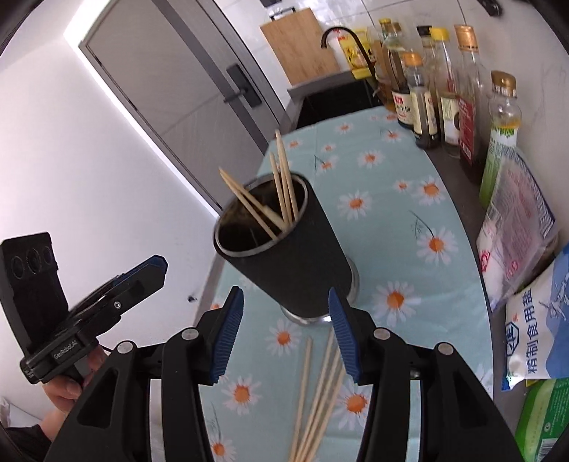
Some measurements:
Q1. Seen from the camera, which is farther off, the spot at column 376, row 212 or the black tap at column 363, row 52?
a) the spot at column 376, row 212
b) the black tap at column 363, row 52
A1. b)

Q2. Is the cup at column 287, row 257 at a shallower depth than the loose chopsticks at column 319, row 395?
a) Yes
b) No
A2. a)

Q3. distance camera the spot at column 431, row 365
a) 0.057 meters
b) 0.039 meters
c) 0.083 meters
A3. a)

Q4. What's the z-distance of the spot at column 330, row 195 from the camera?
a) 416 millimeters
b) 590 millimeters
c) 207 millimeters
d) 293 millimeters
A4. a)

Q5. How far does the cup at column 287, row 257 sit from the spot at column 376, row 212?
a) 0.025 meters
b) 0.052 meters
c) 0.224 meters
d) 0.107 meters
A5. c)

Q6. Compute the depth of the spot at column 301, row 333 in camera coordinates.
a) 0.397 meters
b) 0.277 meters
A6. b)

